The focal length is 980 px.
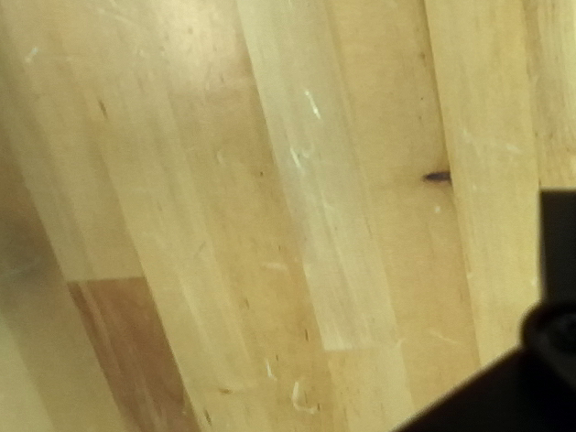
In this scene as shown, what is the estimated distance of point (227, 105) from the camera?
398mm

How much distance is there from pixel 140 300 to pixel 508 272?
16.5cm

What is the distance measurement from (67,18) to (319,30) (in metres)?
0.10

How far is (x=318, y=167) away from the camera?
0.41 m

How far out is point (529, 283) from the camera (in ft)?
1.37

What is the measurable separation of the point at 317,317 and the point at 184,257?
63 millimetres

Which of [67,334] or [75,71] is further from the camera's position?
[67,334]

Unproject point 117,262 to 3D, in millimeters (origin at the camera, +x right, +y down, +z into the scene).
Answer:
(-71, 19, 453)

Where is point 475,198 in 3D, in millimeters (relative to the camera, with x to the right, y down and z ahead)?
(77, -7, 400)

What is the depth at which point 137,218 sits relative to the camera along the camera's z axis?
438 millimetres

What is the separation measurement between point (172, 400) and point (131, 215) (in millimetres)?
106

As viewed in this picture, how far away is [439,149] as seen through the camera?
390 millimetres

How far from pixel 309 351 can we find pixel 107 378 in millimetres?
98

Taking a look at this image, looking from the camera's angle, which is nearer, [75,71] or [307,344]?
[75,71]

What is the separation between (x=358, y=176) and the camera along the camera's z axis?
40.5 cm

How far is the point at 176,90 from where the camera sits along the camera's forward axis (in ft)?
1.31

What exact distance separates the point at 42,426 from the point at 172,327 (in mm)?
97

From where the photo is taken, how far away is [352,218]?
41.7cm

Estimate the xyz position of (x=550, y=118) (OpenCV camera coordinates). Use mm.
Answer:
(103, -38, 372)

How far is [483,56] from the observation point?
36.3 cm
